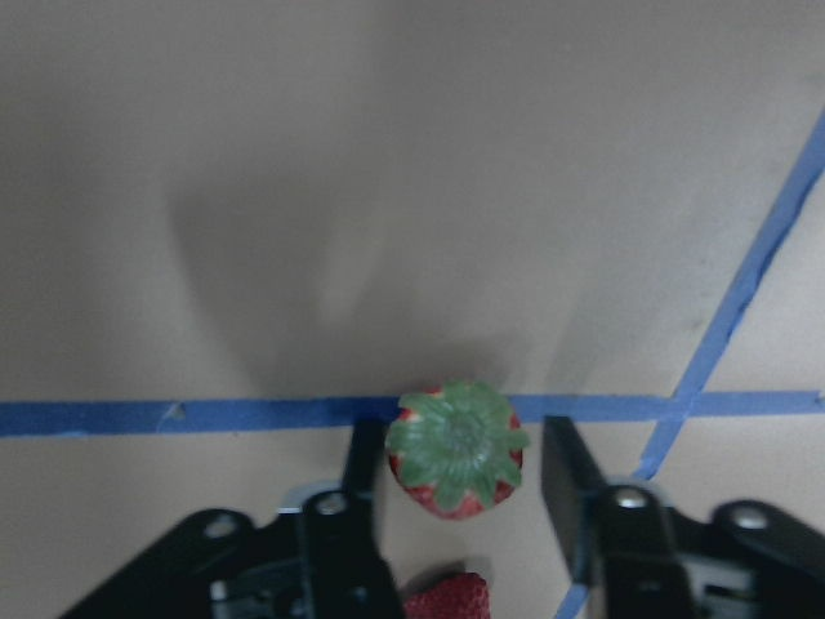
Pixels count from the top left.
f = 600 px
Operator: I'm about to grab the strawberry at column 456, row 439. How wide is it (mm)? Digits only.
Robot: 30
